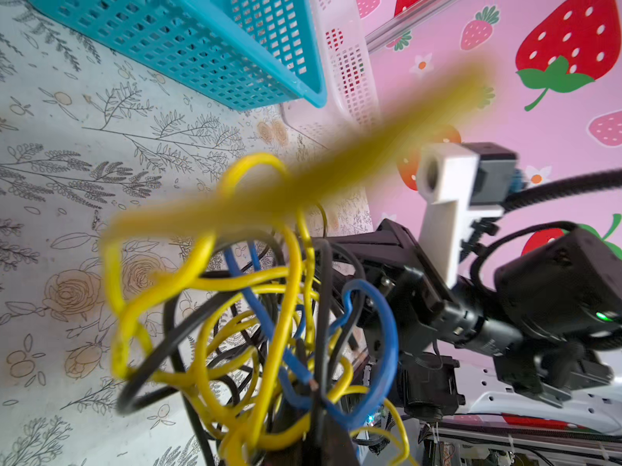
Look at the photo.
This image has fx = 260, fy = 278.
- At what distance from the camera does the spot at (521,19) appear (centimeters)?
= 60.9
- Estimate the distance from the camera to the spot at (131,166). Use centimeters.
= 20.8
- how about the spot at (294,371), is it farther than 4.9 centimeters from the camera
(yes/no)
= yes
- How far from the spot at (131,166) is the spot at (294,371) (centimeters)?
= 20.6
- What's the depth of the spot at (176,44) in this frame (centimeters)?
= 20.4
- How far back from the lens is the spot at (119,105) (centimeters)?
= 21.1
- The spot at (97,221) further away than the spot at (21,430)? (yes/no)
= yes
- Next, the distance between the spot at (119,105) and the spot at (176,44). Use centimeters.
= 6.4
